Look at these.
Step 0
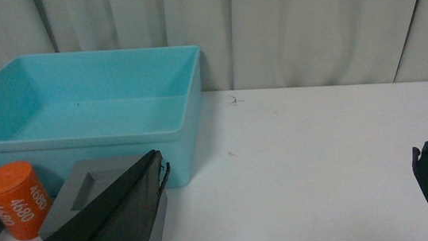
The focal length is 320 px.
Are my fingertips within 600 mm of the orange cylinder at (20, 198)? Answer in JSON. {"answer": true}
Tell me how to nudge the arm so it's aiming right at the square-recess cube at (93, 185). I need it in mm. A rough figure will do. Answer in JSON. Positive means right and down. {"right_mm": -179, "down_mm": 197}
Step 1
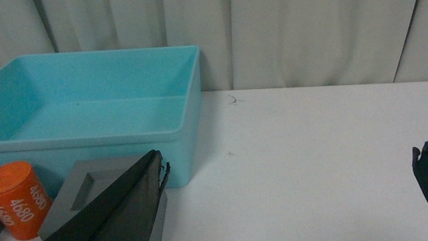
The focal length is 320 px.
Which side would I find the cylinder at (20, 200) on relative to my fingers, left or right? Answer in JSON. {"answer": "left"}
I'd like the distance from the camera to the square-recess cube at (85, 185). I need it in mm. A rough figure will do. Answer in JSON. {"answer_mm": 327}
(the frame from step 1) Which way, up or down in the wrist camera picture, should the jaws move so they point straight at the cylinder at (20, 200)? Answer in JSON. {"answer": "down"}
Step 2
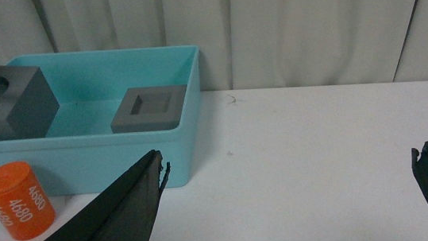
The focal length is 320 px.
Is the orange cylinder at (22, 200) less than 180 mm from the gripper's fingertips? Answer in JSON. {"answer": false}
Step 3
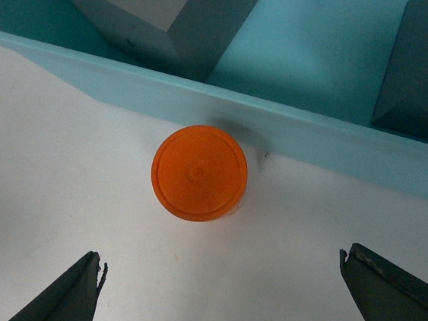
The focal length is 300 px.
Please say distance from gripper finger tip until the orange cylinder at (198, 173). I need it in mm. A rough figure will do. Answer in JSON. {"answer_mm": 50}
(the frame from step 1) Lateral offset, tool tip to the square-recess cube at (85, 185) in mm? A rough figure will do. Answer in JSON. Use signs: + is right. {"right_mm": -182}
